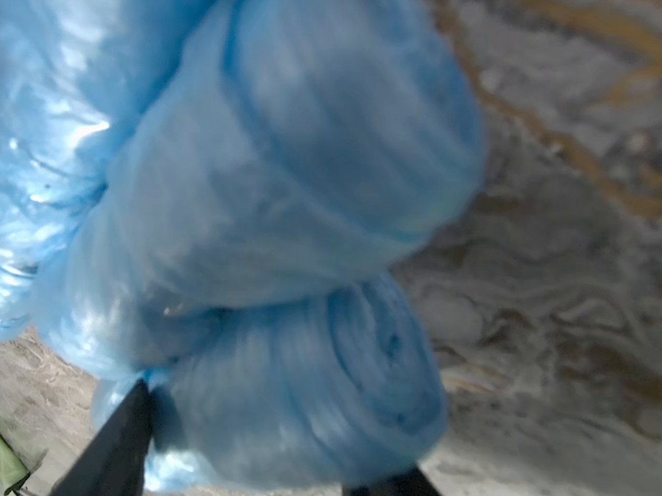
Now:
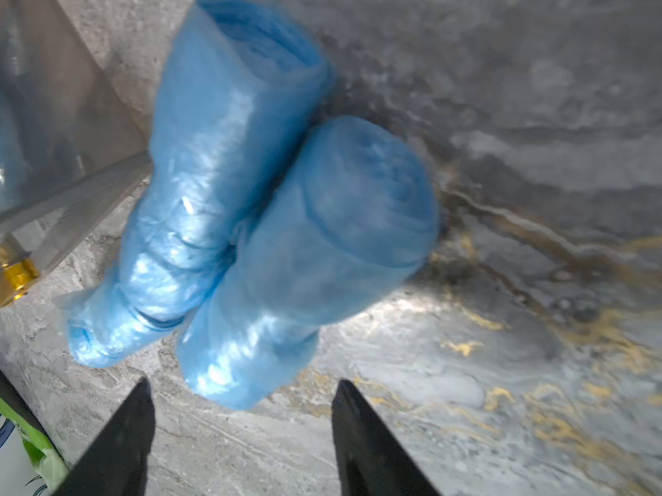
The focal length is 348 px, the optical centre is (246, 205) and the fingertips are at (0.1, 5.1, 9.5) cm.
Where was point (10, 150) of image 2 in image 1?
out of view
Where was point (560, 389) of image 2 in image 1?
[609, 300]
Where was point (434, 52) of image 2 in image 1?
out of view
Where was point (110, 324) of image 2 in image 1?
out of view
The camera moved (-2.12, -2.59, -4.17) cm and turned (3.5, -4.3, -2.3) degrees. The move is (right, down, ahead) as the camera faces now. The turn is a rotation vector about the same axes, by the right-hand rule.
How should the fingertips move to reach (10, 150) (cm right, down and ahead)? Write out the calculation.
Match in image 1: out of view, so can't triangulate
Estimated depth ~ 10.2 cm
Right of the camera = (x - centre x) * depth / focal length = (10 - 246) * 10.2 / 348 = -6.9 cm
Down from the camera = (y - centre y) * depth / focal length = (150 - 205) * 10.2 / 348 = -1.6 cm
Offset = (right, down, depth) - fingertips = (-6.9, -1.6, 10.2) - (0.1, 5.1, 9.5) = (-7.0, -6.7, 0.7) cm
Between the fingers? no
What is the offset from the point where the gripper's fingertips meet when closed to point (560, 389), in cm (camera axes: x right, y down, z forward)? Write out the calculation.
Match in image 1: (609, 300)
Lens distortion: small
Corrected for the turn = (609, 300) rotated by (-3.5, 4.3, 2.3) degrees = (672, 350)
Shift in x = 672 - 560 = 112 px
Pixels from centre = 672 - 246 = 426 px
Depth = (focal length * move right - pixels from centre * move ahead) / shift = (348 * (-2.12) - 426 * (-4.17)) / 112 = (-737.76 - (-1776.42)) / 112 = 1038.66 / 112 = 9.3 cm
Right of the camera ~ 8.4 cm
Down from the camera ~ 4.6 cm
Offset = (right, down, depth) - fingertips = (8.4, 4.6, 9.3) - (0.1, 5.1, 9.5) = (8.3, -0.5, -0.2) cm
Between the fingers? no
